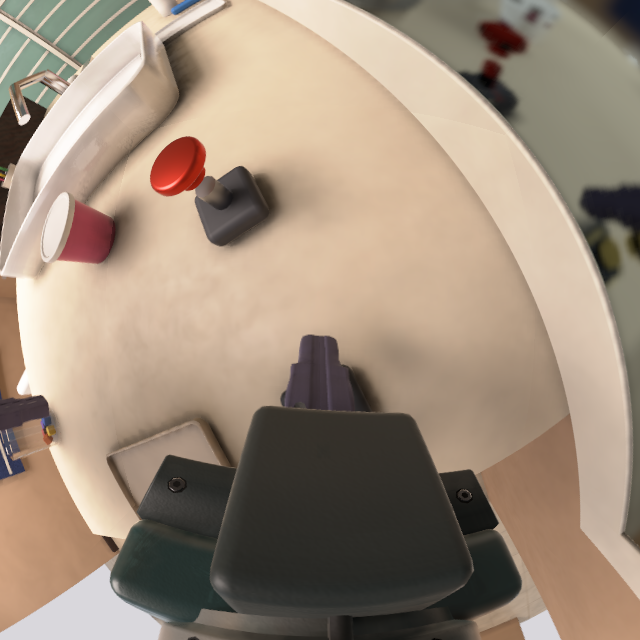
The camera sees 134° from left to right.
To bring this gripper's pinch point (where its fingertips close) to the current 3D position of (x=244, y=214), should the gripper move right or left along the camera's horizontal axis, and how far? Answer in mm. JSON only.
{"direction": "left", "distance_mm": 62}

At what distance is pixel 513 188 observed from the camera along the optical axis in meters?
0.083

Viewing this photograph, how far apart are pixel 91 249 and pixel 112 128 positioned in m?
0.170

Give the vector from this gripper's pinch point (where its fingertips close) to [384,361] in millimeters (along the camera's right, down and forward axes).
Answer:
(52, 16, 42)

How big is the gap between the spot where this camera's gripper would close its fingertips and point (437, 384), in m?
0.106

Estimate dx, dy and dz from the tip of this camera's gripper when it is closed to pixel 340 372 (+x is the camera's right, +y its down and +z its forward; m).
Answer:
(0.011, 0.007, -0.044)

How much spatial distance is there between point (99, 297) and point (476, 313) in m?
0.431

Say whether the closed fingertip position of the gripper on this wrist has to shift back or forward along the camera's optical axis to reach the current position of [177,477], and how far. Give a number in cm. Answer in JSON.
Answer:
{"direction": "back", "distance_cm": 11.8}

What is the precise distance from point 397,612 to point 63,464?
0.669 meters

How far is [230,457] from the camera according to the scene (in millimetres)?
237

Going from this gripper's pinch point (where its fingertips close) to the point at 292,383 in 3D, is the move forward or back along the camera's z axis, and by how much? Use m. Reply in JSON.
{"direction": "back", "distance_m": 0.056}

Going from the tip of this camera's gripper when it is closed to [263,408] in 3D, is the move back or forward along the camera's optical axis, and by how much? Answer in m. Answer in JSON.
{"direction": "back", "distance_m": 0.120}

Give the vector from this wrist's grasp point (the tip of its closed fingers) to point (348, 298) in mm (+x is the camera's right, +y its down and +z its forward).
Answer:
(24, -34, 49)

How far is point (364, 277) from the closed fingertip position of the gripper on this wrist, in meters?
0.078

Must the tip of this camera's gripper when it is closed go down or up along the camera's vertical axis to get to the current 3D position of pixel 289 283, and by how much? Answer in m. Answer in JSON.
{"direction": "up", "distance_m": 0.048}

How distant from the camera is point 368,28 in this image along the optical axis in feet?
0.275

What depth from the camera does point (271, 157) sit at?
0.233 metres

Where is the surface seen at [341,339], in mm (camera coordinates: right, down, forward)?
(17, 16, 217)

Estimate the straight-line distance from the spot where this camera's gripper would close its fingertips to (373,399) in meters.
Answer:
0.078

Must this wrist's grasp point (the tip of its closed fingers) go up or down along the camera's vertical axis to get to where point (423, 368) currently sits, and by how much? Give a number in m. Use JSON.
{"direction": "down", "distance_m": 0.021}
